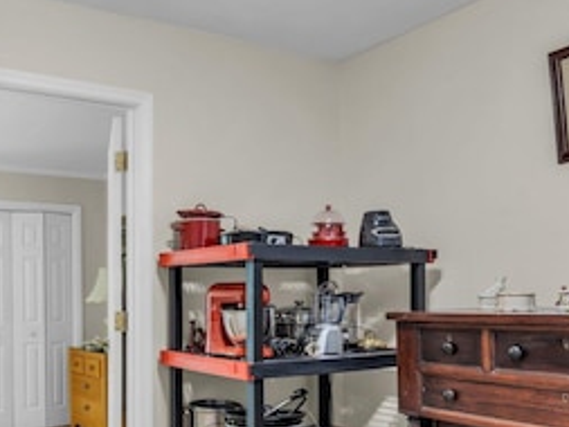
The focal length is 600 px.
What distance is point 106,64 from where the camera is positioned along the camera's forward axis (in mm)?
2682

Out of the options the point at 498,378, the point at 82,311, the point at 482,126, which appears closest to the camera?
the point at 498,378

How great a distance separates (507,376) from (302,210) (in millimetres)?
1532

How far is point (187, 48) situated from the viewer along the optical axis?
9.80 ft

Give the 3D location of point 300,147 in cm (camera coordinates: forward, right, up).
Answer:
(340, 4, 33)

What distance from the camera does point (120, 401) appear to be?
2671 millimetres

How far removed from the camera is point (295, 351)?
2.56 m

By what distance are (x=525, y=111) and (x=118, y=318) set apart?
75.2 inches

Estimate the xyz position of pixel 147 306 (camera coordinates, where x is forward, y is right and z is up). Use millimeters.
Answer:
(2644, -622, -419)

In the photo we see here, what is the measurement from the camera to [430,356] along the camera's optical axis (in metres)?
2.23

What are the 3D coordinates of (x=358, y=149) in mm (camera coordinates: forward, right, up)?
(3512, 337, 317)

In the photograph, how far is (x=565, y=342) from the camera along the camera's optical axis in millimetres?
1955

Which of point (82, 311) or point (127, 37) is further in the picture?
point (82, 311)

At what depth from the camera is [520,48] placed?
2942 mm

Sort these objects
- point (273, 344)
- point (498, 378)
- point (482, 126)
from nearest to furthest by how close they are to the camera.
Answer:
point (498, 378) < point (273, 344) < point (482, 126)

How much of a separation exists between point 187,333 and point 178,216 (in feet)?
1.82

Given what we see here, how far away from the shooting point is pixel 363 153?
3.49m

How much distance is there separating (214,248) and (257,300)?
0.28 metres

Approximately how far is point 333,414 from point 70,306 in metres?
3.10

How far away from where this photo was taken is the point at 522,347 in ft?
6.64

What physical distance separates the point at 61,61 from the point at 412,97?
5.57 ft

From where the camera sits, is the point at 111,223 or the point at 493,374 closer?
the point at 493,374
